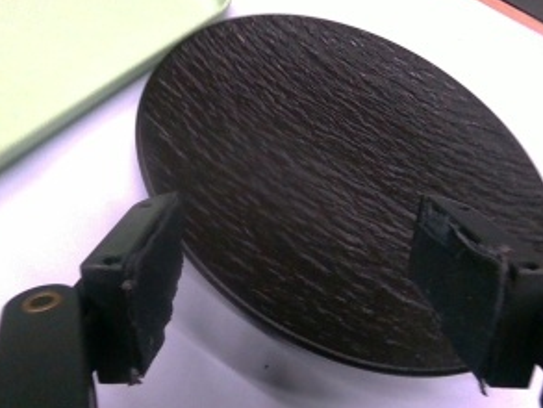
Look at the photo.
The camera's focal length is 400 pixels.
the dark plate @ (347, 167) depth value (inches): 7.8
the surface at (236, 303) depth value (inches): 5.3
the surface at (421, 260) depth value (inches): 3.9
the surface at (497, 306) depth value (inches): 2.8
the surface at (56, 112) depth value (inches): 7.2
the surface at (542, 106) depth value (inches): 12.5
